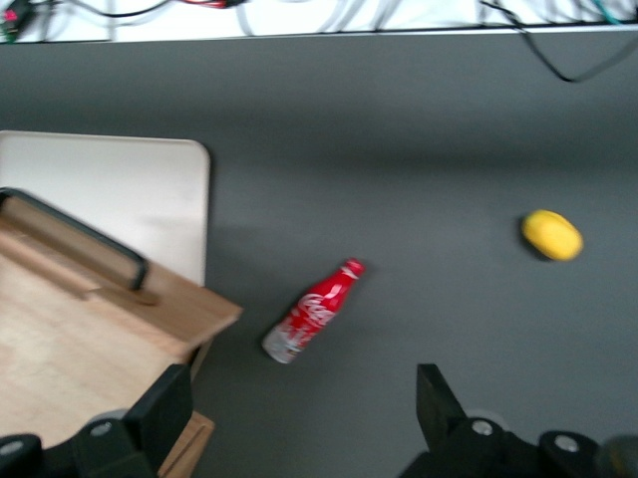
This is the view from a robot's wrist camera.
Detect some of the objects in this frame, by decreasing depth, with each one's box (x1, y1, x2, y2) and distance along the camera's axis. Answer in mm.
white tray: [0, 130, 209, 285], 621 mm
red coca-cola bottle: [262, 259, 365, 363], 559 mm
yellow lemon: [521, 209, 583, 261], 529 mm
wooden box: [0, 188, 240, 447], 389 mm

